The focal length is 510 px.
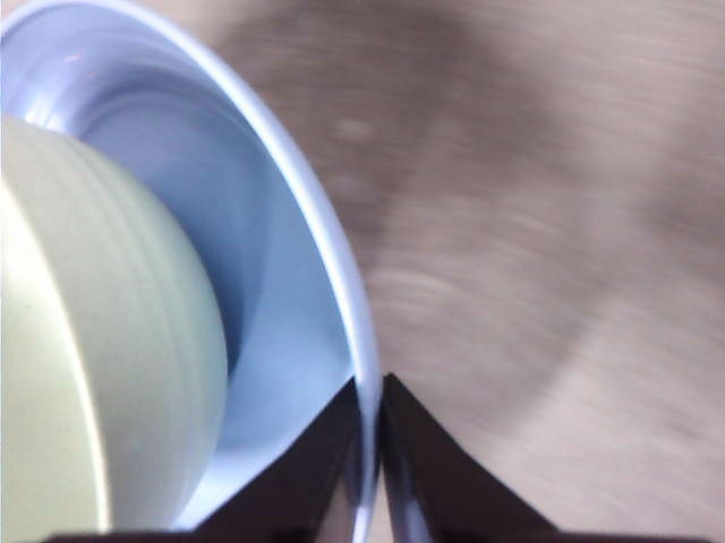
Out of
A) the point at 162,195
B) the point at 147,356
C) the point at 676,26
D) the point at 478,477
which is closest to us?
the point at 478,477

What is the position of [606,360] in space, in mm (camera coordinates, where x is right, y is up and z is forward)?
(72, -28, 157)

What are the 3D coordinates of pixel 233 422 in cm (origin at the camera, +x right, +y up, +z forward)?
(-4.3, -4.7, 15.9)

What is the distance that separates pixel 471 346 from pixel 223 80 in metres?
0.114

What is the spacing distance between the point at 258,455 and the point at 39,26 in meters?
0.136

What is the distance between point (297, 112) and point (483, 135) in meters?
0.074

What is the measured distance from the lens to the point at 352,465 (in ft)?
0.314

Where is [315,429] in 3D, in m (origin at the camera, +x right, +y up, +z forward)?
(-0.010, -0.029, 0.094)

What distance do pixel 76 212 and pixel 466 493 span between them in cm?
9.3

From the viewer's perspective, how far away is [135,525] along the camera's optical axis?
102 millimetres

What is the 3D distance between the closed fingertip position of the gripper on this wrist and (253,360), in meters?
0.047

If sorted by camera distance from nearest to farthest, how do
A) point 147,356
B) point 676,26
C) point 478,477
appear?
point 478,477 < point 147,356 < point 676,26

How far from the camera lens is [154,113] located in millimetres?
155

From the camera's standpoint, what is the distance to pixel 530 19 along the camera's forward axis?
0.156m

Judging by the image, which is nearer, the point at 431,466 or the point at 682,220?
the point at 431,466

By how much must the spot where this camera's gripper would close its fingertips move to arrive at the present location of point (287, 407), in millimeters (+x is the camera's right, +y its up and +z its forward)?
(-25, -10, 24)

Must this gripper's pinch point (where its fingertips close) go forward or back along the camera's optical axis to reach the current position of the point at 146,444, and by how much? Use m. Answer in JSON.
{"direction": "back", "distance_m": 0.020}

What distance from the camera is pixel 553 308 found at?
0.162 meters

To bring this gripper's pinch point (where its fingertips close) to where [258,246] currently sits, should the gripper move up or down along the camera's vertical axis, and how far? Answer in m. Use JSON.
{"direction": "up", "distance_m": 0.037}

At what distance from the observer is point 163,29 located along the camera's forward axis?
0.123 meters

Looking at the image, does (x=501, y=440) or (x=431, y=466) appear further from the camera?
(x=501, y=440)

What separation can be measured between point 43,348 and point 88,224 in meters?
0.094

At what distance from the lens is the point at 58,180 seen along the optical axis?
109 mm

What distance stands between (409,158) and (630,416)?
4.27 inches

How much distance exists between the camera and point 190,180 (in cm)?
15.6

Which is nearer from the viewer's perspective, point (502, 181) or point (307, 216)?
point (307, 216)

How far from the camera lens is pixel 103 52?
0.471 feet
